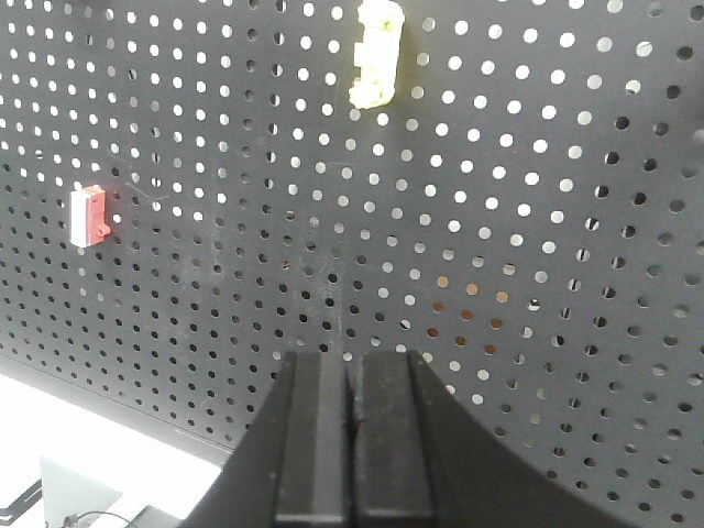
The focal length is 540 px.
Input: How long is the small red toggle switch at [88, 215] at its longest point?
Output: 4.0 cm.
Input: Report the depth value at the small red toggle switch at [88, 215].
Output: 36.2 cm.
